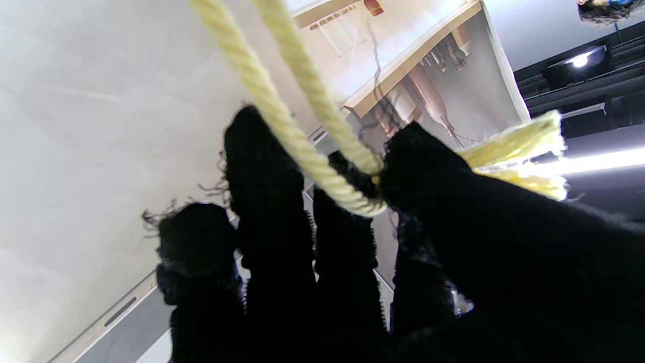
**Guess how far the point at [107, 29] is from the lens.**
Roughly 31.7 centimetres.

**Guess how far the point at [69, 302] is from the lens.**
Roughly 24.1 centimetres.

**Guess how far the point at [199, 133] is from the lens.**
Roughly 34.1 centimetres.

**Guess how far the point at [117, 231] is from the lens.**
Roughly 27.2 centimetres.

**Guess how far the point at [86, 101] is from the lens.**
Roughly 28.7 centimetres.

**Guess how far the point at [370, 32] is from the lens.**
Roughly 53.9 centimetres.

